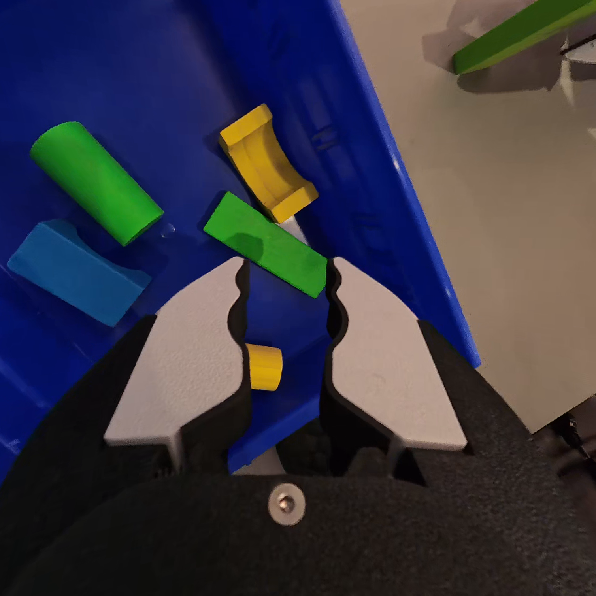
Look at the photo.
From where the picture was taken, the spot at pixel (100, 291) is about 17 cm away.
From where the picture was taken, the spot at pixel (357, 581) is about 4 cm away.
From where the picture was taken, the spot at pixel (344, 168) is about 16 cm away.
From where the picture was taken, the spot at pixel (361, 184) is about 15 cm away.
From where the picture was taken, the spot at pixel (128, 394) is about 7 cm away.
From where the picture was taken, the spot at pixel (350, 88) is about 12 cm away.
